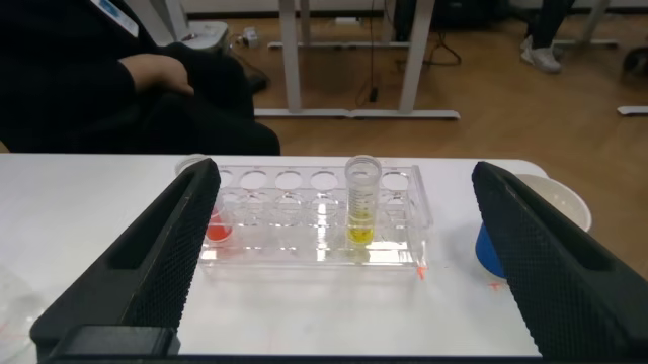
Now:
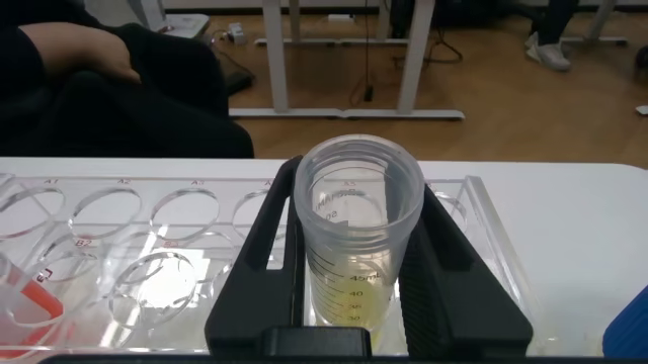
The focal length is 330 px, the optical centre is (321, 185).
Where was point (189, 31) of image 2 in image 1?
[212, 39]
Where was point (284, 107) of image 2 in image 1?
[297, 108]
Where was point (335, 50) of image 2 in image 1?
[343, 53]
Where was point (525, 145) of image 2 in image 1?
[514, 142]
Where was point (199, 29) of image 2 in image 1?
[220, 37]
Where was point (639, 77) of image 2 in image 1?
[626, 78]
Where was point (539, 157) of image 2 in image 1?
[525, 153]
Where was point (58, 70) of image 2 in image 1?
[142, 90]
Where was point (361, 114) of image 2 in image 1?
[367, 114]
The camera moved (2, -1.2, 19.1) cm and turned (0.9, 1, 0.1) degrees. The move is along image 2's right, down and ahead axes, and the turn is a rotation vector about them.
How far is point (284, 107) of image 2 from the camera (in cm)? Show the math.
Same point in image 1: (297, 108)
Lens distortion: small
Without the rotation = (297, 108) rotated by (-0.9, -1, -0.1) degrees = (291, 113)
Shift in x = 291 − 284 = 7 px, too small to triangulate
Depth by eye ≈ 156.6 cm
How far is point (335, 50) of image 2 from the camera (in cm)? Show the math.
Same point in image 1: (343, 53)
Lens distortion: small
Without the rotation = (343, 53) rotated by (-0.9, -1, -0.1) degrees = (337, 59)
Shift in y = 59 − 50 = 9 px, too small to triangulate
Depth by eye ≈ 223.0 cm
